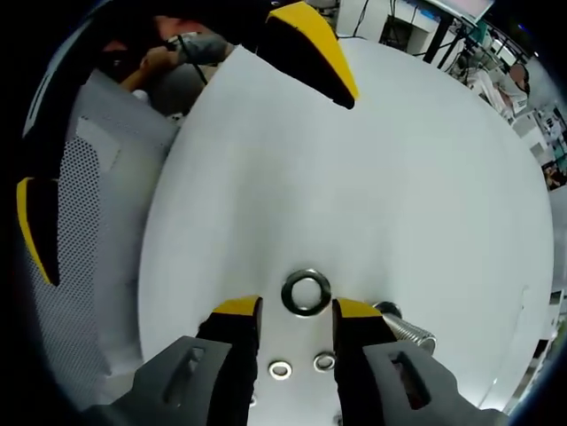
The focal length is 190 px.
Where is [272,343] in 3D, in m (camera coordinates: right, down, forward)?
(-0.013, 0.095, 0.118)

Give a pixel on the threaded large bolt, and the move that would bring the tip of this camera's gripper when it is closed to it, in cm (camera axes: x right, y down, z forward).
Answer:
(407, 329), offset (5.9, -0.1, -5.2)

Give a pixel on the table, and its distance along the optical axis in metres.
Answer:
[354,160], 0.150 metres

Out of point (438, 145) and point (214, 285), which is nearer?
point (214, 285)

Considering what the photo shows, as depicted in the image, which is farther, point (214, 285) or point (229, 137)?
point (229, 137)

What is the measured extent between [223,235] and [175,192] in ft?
0.217

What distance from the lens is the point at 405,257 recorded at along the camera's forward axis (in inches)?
5.10

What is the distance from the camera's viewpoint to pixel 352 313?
0.267 ft

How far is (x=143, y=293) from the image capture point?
0.127 metres

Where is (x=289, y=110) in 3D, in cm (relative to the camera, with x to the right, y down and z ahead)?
(-0.1, -10.6, 16.5)

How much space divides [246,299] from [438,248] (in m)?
0.163

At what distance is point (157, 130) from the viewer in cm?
14.6

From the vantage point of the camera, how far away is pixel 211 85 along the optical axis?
18.3cm

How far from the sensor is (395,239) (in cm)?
13.3

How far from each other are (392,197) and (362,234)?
0.144 ft

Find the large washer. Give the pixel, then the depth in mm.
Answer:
(288, 294), 126 mm

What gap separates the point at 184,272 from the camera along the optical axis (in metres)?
0.132

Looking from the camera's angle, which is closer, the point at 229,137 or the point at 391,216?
the point at 391,216

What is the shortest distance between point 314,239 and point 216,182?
0.304 ft

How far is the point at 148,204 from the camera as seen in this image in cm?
15.3
